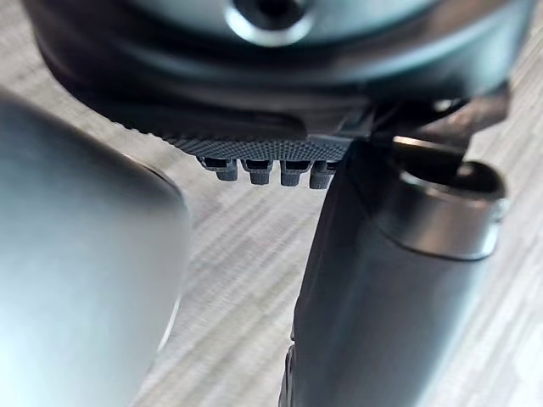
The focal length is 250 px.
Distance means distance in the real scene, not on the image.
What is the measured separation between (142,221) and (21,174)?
1.80 inches

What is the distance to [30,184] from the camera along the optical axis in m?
0.08

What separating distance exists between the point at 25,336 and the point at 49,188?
4.8cm

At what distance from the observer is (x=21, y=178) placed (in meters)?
0.08

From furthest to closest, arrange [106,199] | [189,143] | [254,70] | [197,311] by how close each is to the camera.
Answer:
[197,311]
[106,199]
[189,143]
[254,70]

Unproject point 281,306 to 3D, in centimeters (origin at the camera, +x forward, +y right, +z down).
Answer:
(63.0, -0.6, 22.3)

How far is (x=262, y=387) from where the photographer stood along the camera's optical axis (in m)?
0.60

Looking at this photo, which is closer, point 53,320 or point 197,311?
point 53,320

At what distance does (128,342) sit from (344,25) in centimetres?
13.7

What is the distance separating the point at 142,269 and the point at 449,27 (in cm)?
13.1

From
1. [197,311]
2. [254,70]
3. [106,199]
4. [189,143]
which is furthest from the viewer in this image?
[197,311]

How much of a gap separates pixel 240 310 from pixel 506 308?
3.531 ft

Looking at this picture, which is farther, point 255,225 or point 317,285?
point 255,225

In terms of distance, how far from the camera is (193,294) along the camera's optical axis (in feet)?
1.80

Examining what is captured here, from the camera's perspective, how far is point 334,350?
65mm

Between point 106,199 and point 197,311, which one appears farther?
point 197,311

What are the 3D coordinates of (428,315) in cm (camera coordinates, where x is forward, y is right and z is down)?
(5.0, 2.8, 1.9)

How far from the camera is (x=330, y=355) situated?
6.6 centimetres

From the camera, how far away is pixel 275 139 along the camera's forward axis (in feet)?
0.20

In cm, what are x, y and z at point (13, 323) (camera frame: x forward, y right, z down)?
(7.6, -8.3, 3.3)

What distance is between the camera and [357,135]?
52 mm

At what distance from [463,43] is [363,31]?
0.01m

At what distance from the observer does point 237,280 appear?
23.22 inches
